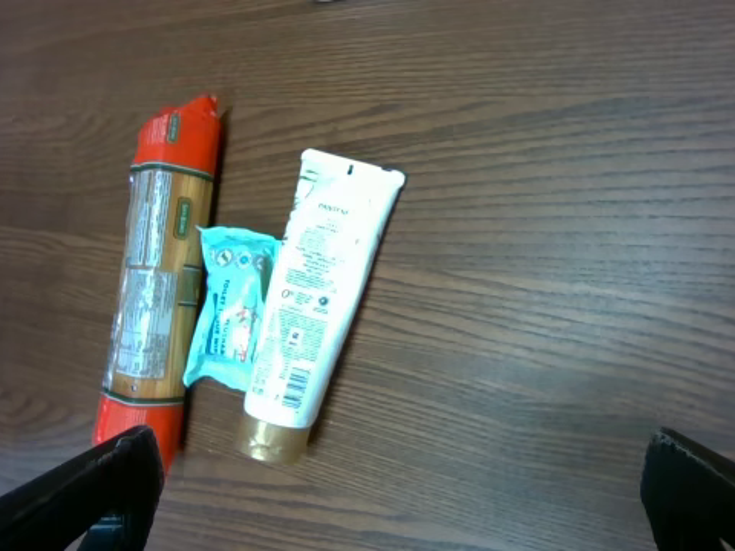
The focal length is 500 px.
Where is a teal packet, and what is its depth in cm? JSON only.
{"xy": [239, 250], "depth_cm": 37.3}
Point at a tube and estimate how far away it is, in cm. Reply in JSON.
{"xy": [348, 190], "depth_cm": 34.9}
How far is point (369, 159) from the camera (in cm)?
37.0
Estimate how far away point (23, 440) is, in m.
0.475
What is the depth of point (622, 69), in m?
0.311
